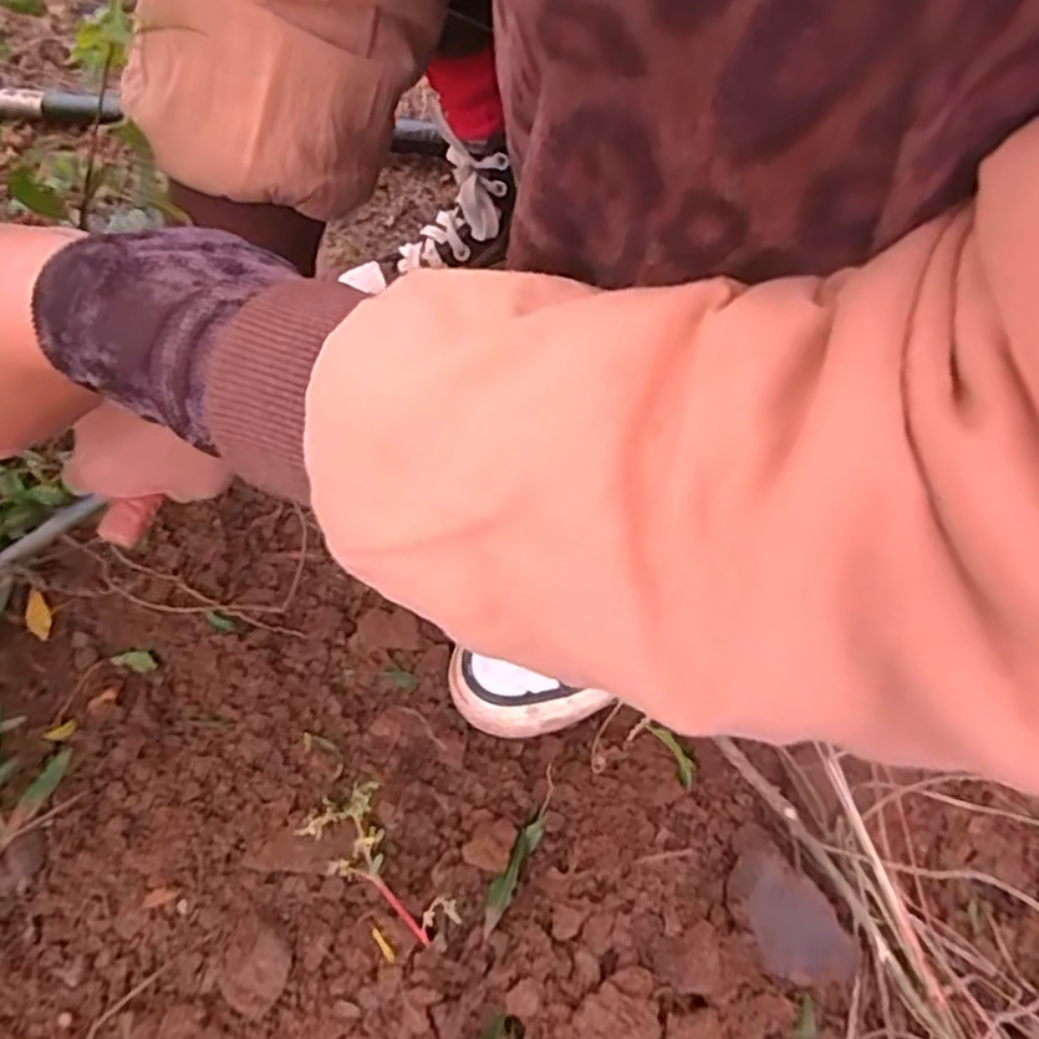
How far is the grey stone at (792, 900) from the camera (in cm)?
34.8
